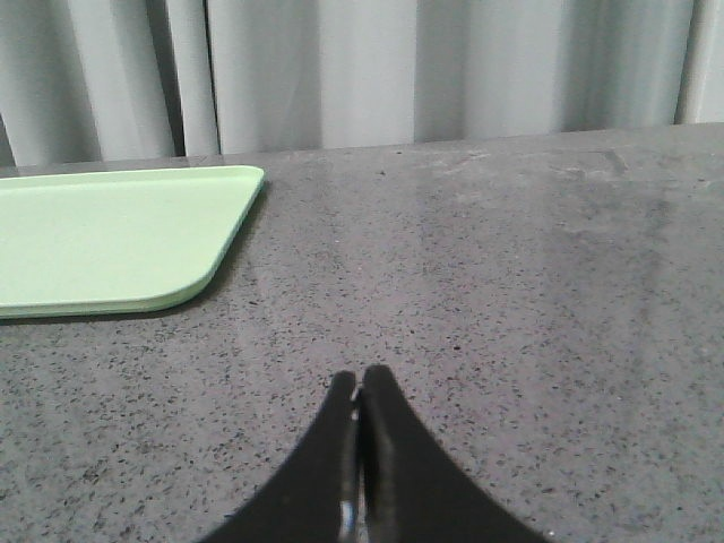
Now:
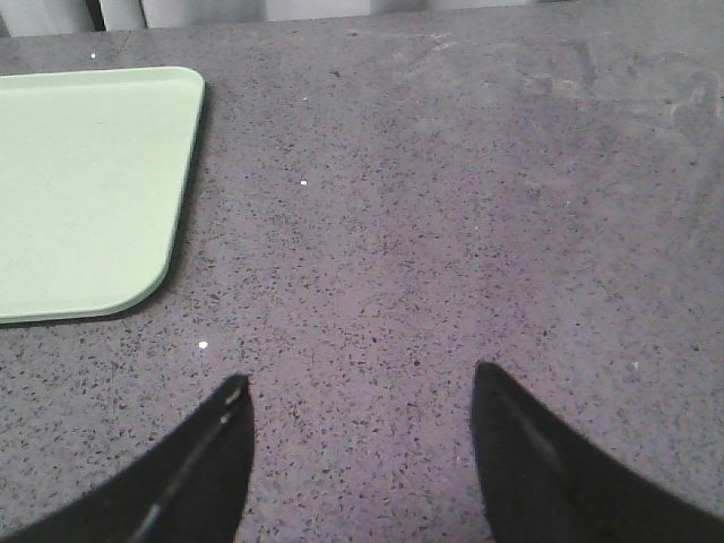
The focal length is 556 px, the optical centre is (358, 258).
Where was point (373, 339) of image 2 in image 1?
[411, 331]
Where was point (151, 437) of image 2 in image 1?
[170, 400]
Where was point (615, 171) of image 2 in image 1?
[656, 221]
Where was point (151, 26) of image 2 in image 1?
[224, 153]
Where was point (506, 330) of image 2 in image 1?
[554, 325]
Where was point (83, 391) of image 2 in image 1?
[109, 366]
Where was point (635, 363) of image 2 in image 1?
[703, 349]
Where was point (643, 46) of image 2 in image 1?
[669, 151]
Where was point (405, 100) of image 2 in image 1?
[444, 185]
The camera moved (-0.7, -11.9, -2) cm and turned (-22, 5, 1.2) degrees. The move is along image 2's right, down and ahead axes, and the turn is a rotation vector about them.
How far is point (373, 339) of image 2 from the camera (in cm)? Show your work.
In image 1: (411, 331)
Lens distortion: small
Without the rotation = (411, 331) rotated by (22, -5, -1.2) degrees = (362, 113)
Disparity in y = 113 - 339 = -226 px
Pixels from centre = 113 - 258 = -145 px
Depth = (focal length * move down - pixels from centre * move ahead) / disparity = (556 * (-11.9) - (-145) * (-2)) / (-226) = (-6616.4 - 290) / (-226) = -6906.4 / (-226) = 30.6 cm
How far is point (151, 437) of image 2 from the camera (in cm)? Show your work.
In image 1: (170, 400)
Lens distortion: small
Without the rotation = (170, 400) rotated by (22, -5, -1.2) degrees = (120, 189)
Disparity in y = 189 - 437 = -248 px
Pixels from centre = 189 - 258 = -69 px
Depth = (focal length * move down - pixels from centre * move ahead) / disparity = (556 * (-11.9) - (-69) * (-2)) / (-248) = (-6616.4 - 138) / (-248) = -6754.4 / (-248) = 27.2 cm
